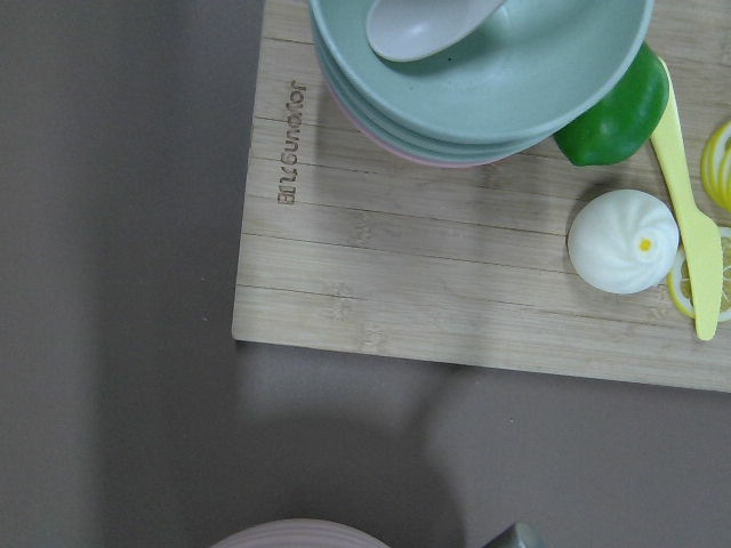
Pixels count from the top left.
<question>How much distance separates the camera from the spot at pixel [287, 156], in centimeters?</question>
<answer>30.7 cm</answer>
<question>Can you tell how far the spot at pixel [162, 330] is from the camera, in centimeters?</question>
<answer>33.1 cm</answer>
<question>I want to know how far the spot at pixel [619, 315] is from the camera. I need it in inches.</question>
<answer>12.9 in</answer>
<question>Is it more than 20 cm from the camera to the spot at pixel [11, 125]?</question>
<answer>yes</answer>
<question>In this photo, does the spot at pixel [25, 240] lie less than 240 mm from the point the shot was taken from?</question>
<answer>no</answer>
